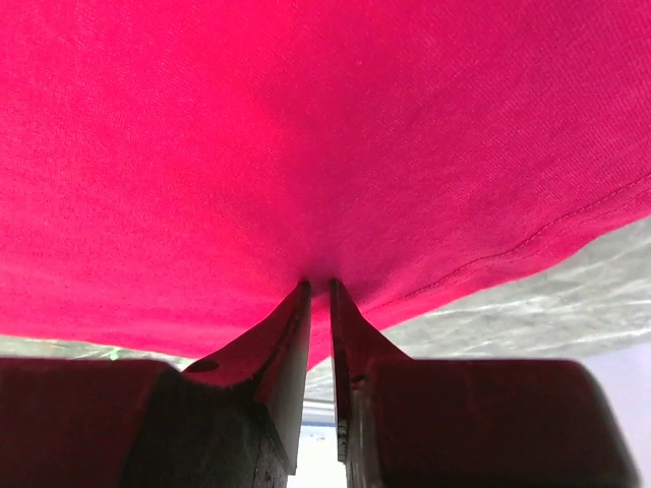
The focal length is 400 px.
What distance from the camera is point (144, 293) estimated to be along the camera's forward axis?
0.133 m

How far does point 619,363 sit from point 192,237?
309 millimetres

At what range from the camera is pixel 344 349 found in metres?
0.084

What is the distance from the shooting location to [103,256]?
0.370ft

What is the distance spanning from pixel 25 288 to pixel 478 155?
0.138m

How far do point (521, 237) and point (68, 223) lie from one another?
121 millimetres

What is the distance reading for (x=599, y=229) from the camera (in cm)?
11.2

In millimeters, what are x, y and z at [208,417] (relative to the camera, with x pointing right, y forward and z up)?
(-15, 48, -21)

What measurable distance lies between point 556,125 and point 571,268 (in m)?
0.094

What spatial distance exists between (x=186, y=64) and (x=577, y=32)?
6.4 centimetres

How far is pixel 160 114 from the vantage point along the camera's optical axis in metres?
0.074

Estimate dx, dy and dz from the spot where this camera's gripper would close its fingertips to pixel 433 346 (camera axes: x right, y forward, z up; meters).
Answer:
(0.061, 0.074, -0.040)

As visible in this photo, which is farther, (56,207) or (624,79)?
(56,207)

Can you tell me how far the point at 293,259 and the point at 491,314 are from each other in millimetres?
115

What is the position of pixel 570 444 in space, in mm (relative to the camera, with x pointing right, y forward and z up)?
(18, 30, -15)

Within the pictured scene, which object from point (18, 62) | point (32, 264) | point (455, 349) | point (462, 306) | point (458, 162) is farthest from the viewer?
point (455, 349)

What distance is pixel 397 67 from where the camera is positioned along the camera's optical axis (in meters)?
0.068

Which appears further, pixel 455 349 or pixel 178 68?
pixel 455 349

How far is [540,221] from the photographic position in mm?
107

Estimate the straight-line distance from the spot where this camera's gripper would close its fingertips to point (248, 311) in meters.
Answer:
0.028

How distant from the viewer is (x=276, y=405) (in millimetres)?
78

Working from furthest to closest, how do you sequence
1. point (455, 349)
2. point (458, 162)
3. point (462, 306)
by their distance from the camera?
point (455, 349) → point (462, 306) → point (458, 162)

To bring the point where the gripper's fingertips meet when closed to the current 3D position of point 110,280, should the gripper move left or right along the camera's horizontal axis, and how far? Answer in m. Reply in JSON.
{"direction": "left", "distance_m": 0.065}

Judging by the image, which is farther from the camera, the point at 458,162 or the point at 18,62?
the point at 458,162

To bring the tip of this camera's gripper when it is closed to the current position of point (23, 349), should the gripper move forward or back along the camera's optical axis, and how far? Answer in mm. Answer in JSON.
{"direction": "forward", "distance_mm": 31}

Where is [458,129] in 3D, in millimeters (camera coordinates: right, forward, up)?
(25, 81, 23)

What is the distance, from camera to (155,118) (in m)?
0.075
